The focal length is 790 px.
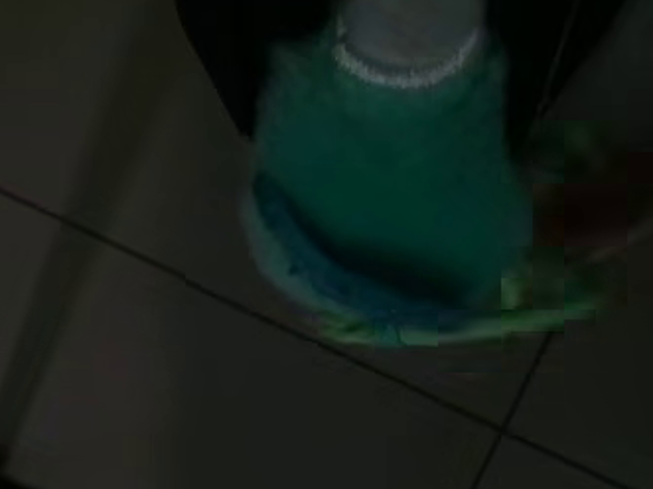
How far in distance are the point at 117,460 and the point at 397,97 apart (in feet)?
2.146

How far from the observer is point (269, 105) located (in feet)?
0.271

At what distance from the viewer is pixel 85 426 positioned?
67.0 centimetres

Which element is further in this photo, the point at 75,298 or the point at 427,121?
the point at 75,298

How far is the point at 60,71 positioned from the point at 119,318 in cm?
21.5

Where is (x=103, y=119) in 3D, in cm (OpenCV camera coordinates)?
(-18.9, -10.6, 67.1)

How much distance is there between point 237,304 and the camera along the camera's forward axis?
0.667 meters

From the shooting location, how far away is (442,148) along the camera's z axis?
0.261 feet

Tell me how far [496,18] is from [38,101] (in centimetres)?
65.9

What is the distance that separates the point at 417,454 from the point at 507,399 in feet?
0.295

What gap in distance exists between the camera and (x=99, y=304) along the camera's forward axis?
2.206 feet

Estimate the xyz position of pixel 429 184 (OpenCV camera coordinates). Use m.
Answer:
(0.011, -0.006, 0.082)

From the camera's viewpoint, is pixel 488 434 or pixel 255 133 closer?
pixel 255 133

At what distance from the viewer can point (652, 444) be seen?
0.654m

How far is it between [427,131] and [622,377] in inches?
25.07

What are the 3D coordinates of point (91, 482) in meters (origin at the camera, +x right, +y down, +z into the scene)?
(-0.204, 0.207, 0.668)

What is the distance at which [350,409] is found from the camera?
0.665 metres

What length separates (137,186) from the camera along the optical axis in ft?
2.201

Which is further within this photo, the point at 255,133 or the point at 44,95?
the point at 44,95

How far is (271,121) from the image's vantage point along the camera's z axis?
0.273 feet
